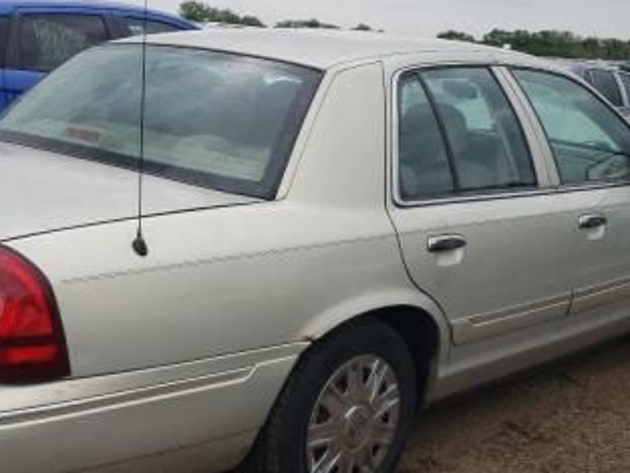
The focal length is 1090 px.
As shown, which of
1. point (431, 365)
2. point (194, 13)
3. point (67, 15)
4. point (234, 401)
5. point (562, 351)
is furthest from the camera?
point (194, 13)

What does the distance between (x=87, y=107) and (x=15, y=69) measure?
2.96 m

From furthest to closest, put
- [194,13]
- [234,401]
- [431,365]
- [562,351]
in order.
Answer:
[194,13], [562,351], [431,365], [234,401]

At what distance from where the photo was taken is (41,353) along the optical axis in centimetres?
254

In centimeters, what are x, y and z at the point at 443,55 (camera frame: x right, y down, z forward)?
(46, -65, 400)

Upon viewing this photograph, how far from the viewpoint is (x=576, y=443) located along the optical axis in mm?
4343

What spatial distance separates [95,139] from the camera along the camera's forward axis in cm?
356

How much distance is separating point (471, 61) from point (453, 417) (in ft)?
4.74

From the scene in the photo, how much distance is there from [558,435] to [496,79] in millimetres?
1439

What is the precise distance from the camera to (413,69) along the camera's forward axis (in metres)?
3.79

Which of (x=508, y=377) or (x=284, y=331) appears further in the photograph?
(x=508, y=377)

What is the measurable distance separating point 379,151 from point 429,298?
50cm

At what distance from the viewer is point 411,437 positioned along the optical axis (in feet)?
14.0

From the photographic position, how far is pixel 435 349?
3.69m

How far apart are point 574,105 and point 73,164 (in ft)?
7.39

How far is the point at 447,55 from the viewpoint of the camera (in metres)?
4.03

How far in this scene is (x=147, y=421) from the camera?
2.75 m

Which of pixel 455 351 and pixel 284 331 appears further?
pixel 455 351

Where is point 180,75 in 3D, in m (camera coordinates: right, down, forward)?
(-0.46, -0.55, 3.74)

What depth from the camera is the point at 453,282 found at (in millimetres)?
3652

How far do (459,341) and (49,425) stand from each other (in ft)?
5.45

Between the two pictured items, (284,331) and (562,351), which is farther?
(562,351)

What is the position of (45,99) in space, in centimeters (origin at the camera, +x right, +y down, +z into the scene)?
(-98, -50, 398)
